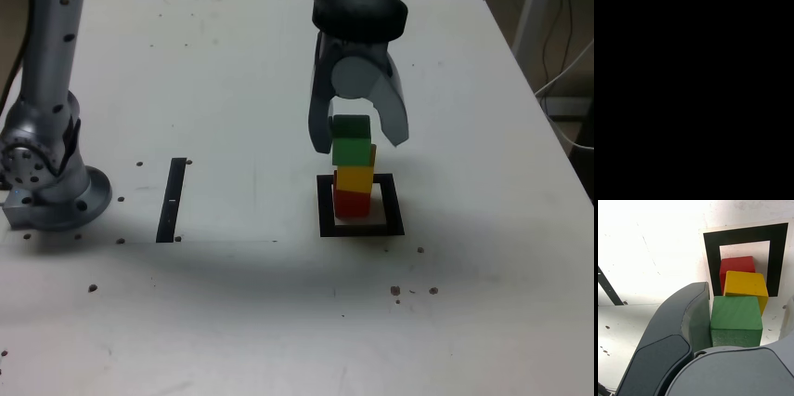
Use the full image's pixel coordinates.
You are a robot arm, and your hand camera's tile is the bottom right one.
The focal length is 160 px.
Question: How far away from the viewer does the surface at x=622, y=346 sit? Reply in plain English.
Answer: That's 0.404 meters.

Question: camera to the yellow cube located at x=746, y=284 distance pls
Reply in plain English.
Answer: About 0.153 meters from the camera.

Question: What's the spatial distance between the yellow cube located at x=746, y=284 and the green cube located at x=736, y=318? Reply in plain English.
Answer: I'd say 0.046 meters.

